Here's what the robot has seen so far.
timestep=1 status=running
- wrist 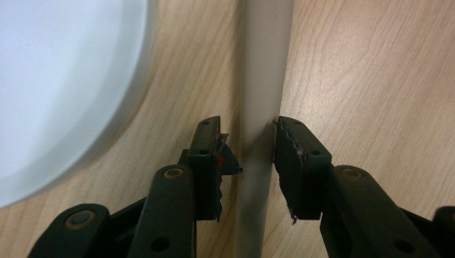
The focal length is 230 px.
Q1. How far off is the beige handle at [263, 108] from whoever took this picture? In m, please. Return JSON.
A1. {"answer_m": 0.095}

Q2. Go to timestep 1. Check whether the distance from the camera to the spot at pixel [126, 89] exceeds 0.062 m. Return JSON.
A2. {"answer": true}

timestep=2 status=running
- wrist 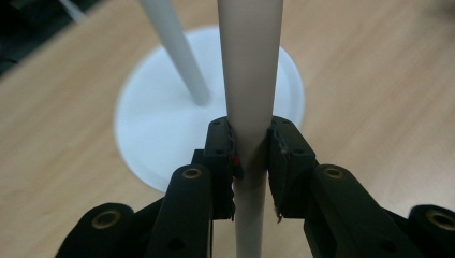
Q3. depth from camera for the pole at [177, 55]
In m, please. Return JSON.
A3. {"answer_m": 0.186}

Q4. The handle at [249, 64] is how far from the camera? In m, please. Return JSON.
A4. {"answer_m": 0.075}

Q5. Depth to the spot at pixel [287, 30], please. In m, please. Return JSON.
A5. {"answer_m": 0.284}

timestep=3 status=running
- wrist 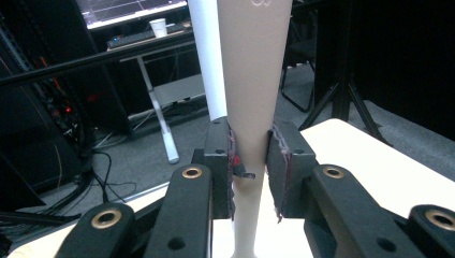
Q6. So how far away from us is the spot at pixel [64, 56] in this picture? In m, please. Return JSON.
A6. {"answer_m": 1.431}

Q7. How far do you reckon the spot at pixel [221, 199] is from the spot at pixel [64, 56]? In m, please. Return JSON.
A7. {"answer_m": 1.748}

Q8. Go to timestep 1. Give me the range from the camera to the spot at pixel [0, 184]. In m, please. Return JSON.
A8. {"answer_m": 0.112}

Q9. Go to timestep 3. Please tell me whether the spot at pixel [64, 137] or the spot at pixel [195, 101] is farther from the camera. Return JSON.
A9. {"answer": "spot at pixel [195, 101]"}

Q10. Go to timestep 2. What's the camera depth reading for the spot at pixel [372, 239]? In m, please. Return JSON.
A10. {"answer_m": 0.049}

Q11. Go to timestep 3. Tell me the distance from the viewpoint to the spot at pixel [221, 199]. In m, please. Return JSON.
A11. {"answer_m": 0.082}

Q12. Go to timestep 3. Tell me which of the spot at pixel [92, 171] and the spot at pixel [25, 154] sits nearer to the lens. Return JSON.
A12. {"answer": "spot at pixel [25, 154]"}

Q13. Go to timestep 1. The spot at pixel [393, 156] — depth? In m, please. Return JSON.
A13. {"answer_m": 0.124}

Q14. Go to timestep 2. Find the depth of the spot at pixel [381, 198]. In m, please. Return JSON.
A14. {"answer_m": 0.194}

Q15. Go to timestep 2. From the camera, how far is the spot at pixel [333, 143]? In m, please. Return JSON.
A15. {"answer_m": 0.220}

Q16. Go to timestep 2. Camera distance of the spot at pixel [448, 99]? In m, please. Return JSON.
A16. {"answer_m": 0.215}

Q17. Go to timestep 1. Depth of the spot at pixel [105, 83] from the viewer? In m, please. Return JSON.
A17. {"answer_m": 0.111}

